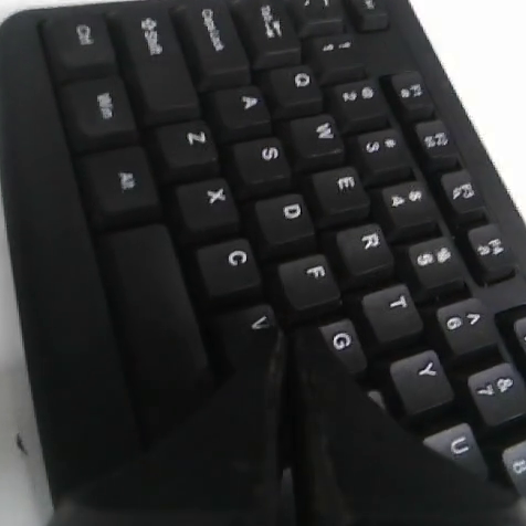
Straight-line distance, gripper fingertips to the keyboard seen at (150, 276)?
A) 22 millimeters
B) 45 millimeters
B)
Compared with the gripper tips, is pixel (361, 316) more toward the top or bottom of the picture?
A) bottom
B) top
B)
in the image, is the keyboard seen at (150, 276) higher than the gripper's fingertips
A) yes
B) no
A)
